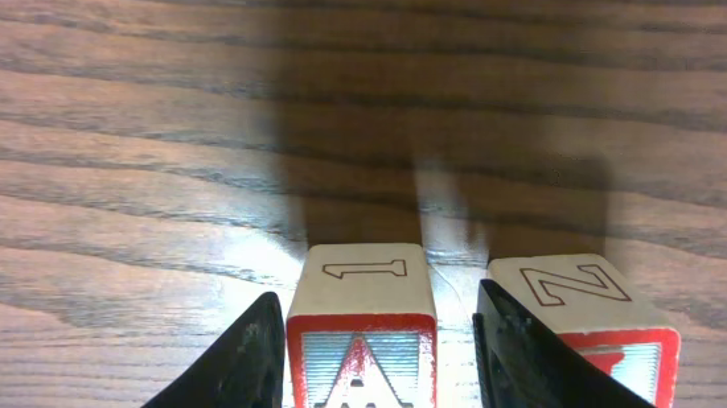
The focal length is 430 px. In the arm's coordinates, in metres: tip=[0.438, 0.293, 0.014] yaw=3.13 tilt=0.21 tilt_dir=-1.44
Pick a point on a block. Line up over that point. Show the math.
Block: at (362, 320)
Where the gripper would land: (367, 325)
Offset right in the image: about 0.000 m
Offset up in the image: about 0.009 m
Image right, in the arm's axes = (cos(yaw), sin(yaw)) = (cos(3.13), sin(3.13)) = (-1.000, 0.012)
Image up, in the arm's axes = (-sin(yaw), cos(yaw)) = (-0.012, -1.000)
Move = offset right * image right + offset up * image up = 0.000 * (-1.000, 0.012) + 0.009 * (-0.012, -1.000) = (0.000, -0.009) m
Target = tip + move = (0.438, 0.293) + (0.000, -0.009) = (0.438, 0.284) m
Distance to move = sqrt(0.000^2 + (-0.009)^2) = 0.009 m
Lined up already (within 0.02 m)? 0.009 < 0.02, so yes
